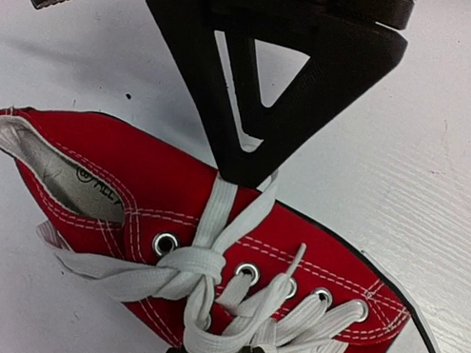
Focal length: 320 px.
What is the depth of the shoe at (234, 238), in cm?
12.6
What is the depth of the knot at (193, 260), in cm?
11.3
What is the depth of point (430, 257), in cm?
15.0
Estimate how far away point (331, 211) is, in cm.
16.4
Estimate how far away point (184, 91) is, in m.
0.195
